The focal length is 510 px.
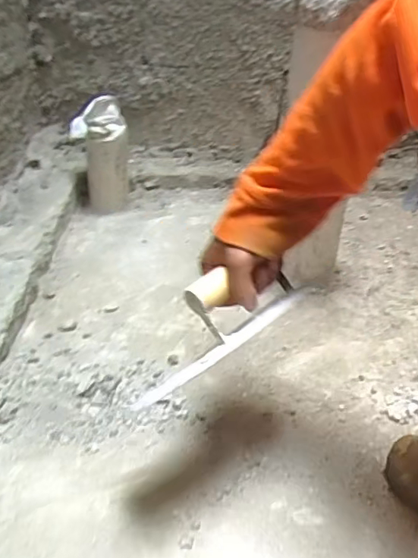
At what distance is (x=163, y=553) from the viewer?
0.495 m

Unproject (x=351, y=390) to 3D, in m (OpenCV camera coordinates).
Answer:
(0.194, 0.151, 0.699)

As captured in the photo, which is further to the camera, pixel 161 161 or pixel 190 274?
pixel 161 161

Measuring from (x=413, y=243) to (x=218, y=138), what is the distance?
58.6 centimetres

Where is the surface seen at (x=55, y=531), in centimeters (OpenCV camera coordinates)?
(-15.0, 24.7, 50.9)

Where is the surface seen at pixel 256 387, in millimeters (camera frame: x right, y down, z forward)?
(64, 146, 693)

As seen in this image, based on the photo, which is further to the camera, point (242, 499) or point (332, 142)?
point (242, 499)

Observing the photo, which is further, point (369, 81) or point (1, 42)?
point (1, 42)

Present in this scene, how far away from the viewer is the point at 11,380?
669 mm

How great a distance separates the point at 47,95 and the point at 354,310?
922mm

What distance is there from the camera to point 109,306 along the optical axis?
85.4cm

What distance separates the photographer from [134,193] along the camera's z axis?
1295mm

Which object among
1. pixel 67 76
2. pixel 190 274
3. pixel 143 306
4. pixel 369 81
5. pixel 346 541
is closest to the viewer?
pixel 369 81

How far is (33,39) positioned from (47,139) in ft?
0.769

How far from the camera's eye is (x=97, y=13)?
120.1 centimetres

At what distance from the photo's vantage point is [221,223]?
19.92 inches

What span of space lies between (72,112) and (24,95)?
0.133 meters

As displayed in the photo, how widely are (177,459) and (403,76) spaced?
1.504 feet

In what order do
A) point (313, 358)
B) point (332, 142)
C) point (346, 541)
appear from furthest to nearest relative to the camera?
point (313, 358) > point (346, 541) > point (332, 142)

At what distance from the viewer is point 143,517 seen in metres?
0.529

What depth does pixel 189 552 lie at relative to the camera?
0.496 meters

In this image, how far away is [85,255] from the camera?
101.9 cm

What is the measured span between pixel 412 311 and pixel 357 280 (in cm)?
12.3
